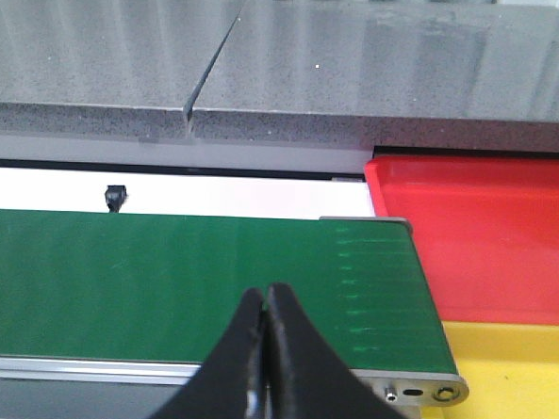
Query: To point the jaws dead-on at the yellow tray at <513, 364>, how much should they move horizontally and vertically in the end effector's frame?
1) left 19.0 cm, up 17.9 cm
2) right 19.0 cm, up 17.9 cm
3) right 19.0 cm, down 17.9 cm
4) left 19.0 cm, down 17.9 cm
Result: 3
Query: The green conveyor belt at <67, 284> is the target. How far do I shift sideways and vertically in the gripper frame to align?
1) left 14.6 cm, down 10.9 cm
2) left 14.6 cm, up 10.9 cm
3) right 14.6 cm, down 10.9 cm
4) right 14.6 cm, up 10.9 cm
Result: 1
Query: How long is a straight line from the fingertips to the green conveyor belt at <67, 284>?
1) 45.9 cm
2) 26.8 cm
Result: 2
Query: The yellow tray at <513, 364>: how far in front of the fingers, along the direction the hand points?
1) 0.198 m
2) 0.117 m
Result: 1
